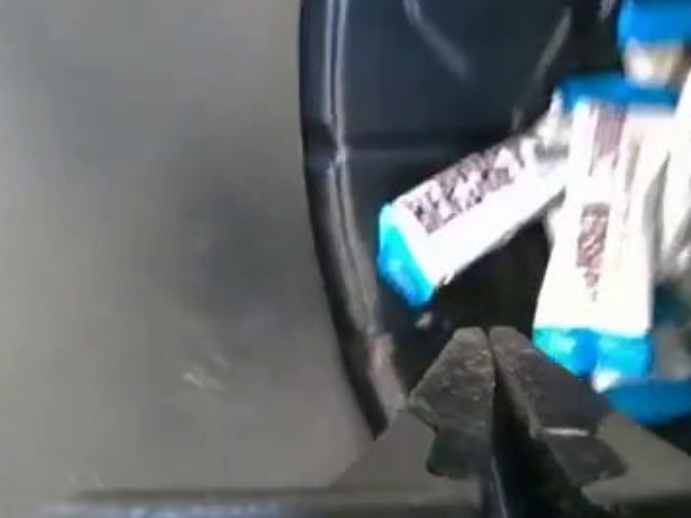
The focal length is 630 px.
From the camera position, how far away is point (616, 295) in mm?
155

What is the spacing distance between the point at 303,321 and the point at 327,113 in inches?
2.65

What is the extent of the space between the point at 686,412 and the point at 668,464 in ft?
0.341

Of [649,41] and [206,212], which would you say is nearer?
[649,41]

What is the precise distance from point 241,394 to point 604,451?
0.153m

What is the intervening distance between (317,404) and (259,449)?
0.071 feet

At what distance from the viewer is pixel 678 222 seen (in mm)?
152

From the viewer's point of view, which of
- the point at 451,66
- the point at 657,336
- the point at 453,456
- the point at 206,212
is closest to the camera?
the point at 453,456

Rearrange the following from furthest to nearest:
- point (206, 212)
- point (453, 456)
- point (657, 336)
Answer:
point (206, 212) → point (657, 336) → point (453, 456)

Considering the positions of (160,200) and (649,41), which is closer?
(649,41)

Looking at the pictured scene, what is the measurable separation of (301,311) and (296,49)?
0.361 ft

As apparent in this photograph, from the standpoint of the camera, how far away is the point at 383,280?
0.186 meters

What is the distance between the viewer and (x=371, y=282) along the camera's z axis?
0.188 m

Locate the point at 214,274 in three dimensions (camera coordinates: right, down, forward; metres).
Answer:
(-0.043, 0.005, 0.218)

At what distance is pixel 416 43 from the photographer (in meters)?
0.187

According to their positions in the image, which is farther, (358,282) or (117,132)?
(117,132)

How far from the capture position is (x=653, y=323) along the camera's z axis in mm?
154

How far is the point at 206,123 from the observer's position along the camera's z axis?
0.242 metres

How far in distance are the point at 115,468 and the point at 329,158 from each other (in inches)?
4.43

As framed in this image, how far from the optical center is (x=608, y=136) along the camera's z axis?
162 millimetres

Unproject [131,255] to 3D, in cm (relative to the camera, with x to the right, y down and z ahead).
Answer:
(-7.2, -0.1, 22.3)

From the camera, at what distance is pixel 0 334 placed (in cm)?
21.5

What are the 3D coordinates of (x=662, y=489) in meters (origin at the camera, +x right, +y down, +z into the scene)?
(0.029, 0.021, 0.054)
